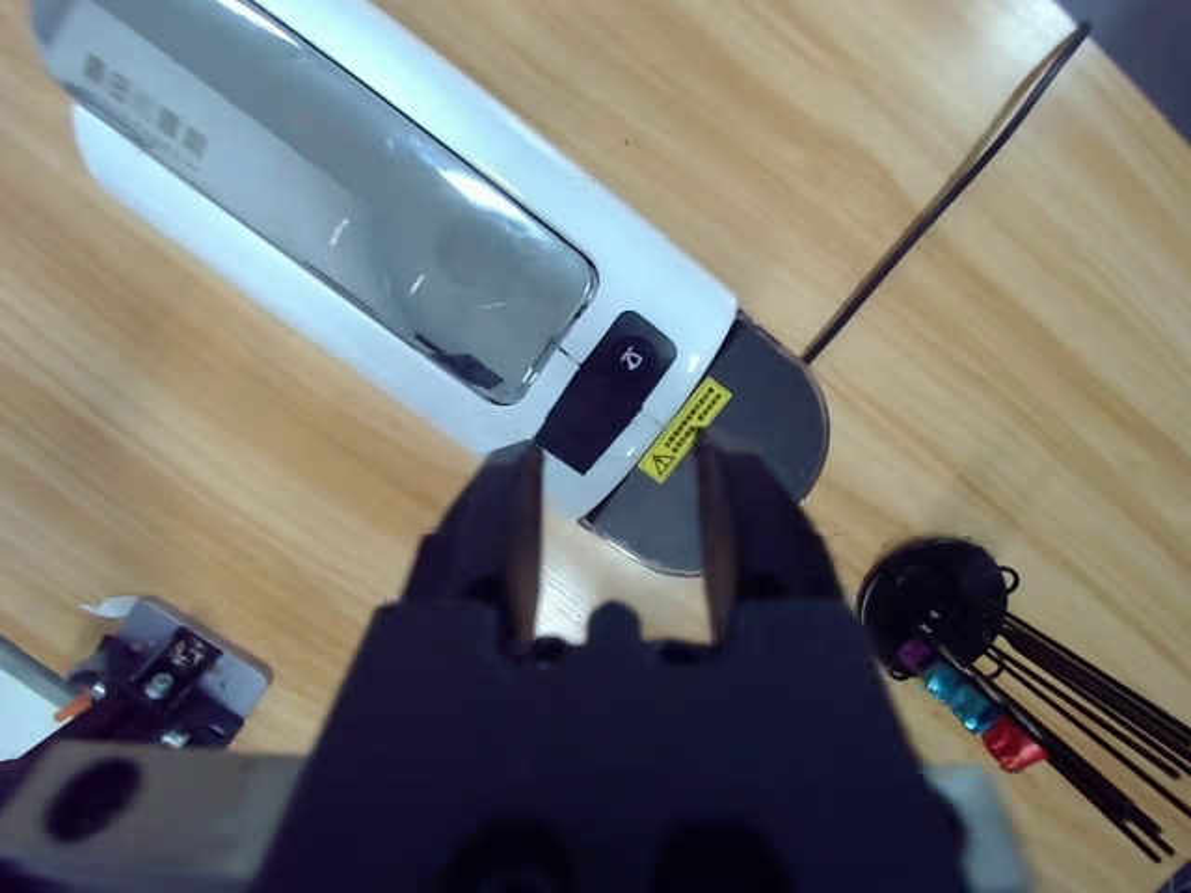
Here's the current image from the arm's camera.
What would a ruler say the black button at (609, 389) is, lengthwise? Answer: 47 mm
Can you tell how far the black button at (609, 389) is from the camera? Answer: 161 mm
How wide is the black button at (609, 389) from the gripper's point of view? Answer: 21 mm
